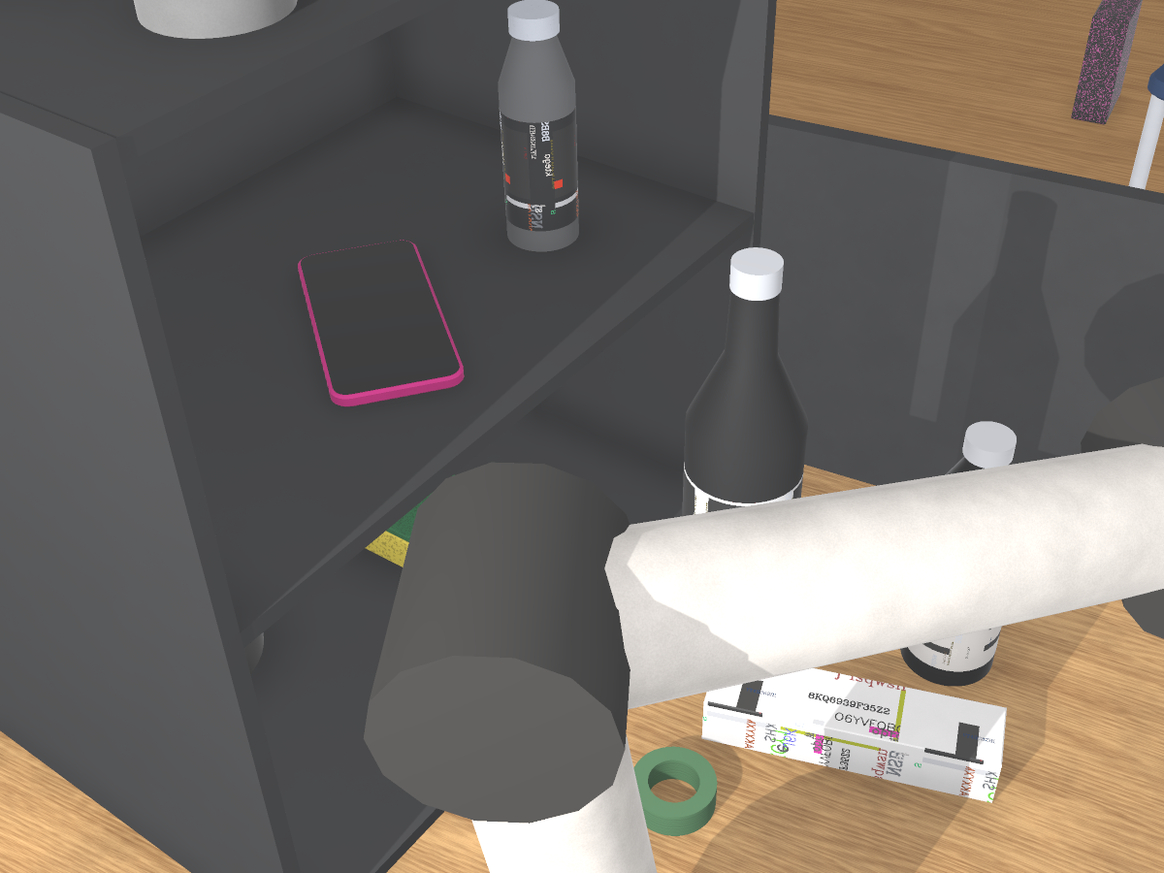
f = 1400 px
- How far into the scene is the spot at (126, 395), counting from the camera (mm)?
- approximately 560 millimetres
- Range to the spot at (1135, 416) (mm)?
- approximately 649 millimetres
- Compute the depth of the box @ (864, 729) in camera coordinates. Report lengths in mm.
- approximately 868 millimetres
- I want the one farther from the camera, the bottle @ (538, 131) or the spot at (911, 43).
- the spot at (911, 43)
